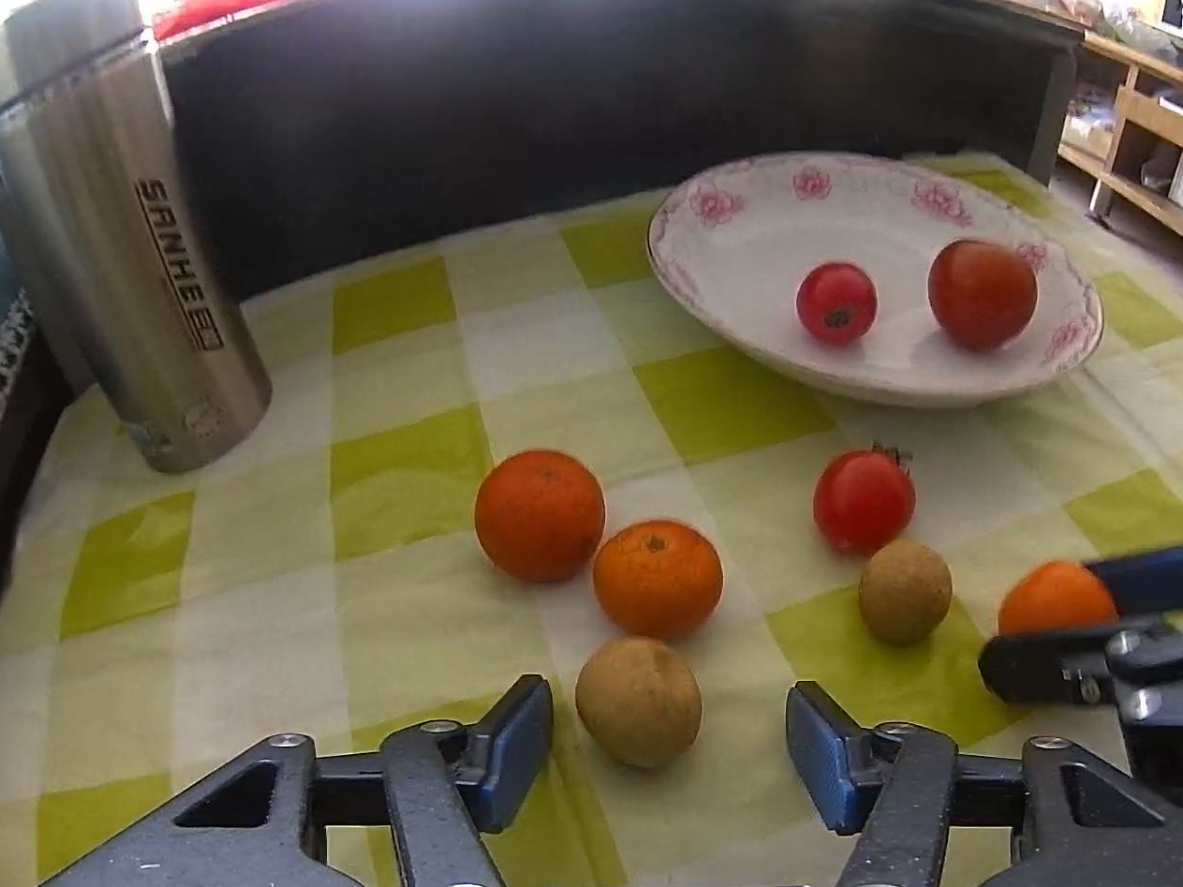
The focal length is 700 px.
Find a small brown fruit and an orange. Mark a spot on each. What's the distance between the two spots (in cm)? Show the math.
Small brown fruit: pixel (638, 698), depth ≈ 14.3 cm
Orange: pixel (658, 580), depth ≈ 16.4 cm
Offset in the image plane ≈ 2.4 cm
Depth offset = 16.4 - 14.3 = 2.1 cm
Total distance = √(offset in the image plane² + depth offset²) = √(2.4² + 2.1²) = 3.2 cm
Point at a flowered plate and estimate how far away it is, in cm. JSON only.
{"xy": [742, 233], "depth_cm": 28.4}
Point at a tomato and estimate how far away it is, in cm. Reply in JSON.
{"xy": [866, 495], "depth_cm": 18.2}
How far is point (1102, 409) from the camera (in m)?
0.235
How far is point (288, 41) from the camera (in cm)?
19.9
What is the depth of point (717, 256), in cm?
27.1
